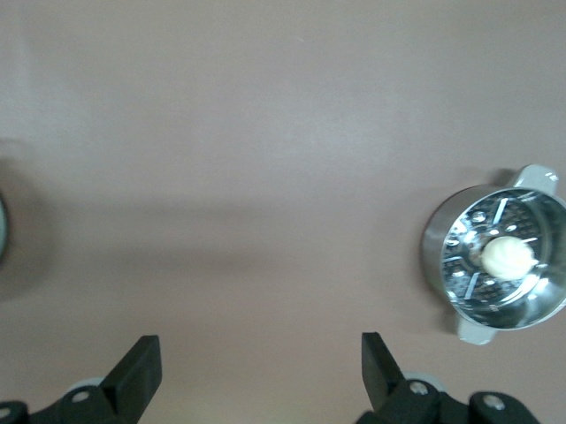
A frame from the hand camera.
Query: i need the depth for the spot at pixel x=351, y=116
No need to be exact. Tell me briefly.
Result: Looks like 576 millimeters.
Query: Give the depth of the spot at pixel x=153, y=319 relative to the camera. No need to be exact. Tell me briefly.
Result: Maybe 620 millimeters.
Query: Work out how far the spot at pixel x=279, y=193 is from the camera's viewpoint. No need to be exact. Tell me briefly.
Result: Roughly 592 millimeters from the viewpoint.
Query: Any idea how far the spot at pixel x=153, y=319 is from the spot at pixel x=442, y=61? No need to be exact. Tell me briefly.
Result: 674 millimeters
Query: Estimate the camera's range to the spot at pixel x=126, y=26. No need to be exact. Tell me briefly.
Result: It's about 550 millimeters away.
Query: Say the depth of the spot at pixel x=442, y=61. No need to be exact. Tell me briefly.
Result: The camera is 566 millimeters from the spot at pixel x=442, y=61.
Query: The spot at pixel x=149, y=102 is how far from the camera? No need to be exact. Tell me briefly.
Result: Looks like 567 millimeters.
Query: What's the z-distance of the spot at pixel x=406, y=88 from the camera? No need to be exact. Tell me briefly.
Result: Somewhere near 571 millimeters.
